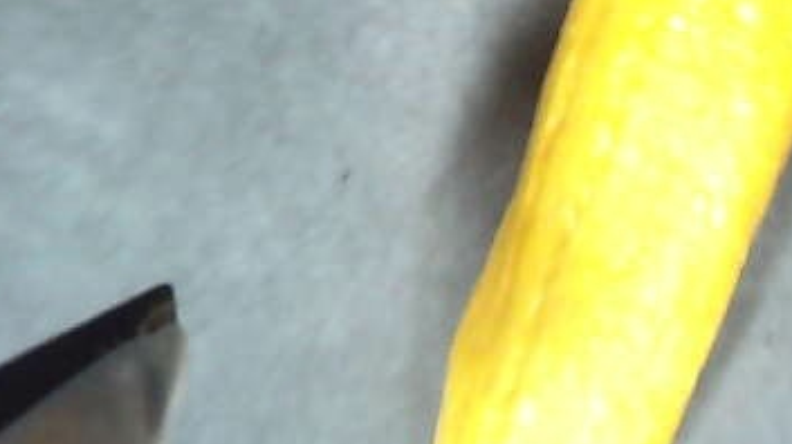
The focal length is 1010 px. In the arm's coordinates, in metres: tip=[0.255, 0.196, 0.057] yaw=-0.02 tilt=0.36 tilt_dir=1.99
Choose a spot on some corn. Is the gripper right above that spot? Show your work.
Corn: pixel (658, 187)
Where the gripper would land: (534, 303)
Offset right in the picture: about 0.017 m
Offset up in the picture: about 0.017 m
Picture right, in the arm's axes = (cos(yaw), sin(yaw)) = (cos(-0.02), sin(-0.02)) = (1.000, -0.020)
Picture up, in the arm's axes = (-sin(yaw), cos(yaw)) = (0.020, 1.000)
Move = offset right * picture right + offset up * picture up = 0.017 * (1.000, -0.020) + 0.017 * (0.020, 1.000) = (0.017, 0.017) m
Goal = tip + move = (0.255, 0.196) + (0.017, 0.017) = (0.272, 0.213) m
Distance to move = sqrt(0.017^2 + 0.017^2) = 0.024 m
Lined up (within 0.02 m)? 0.024 >= 0.02, so no
